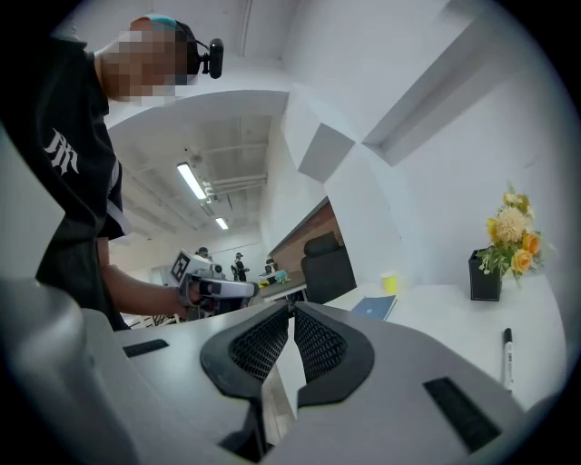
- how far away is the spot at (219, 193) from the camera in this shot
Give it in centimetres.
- Estimated at 258.9 cm.
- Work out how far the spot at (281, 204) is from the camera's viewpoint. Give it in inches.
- Roughly 84.2 in.
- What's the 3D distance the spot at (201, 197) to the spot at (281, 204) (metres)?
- I'd say 1.885 m.
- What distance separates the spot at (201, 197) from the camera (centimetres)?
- It's about 259.0 cm away.
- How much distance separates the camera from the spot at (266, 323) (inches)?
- Looks like 3.2 in.
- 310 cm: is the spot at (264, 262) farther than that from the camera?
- Yes.
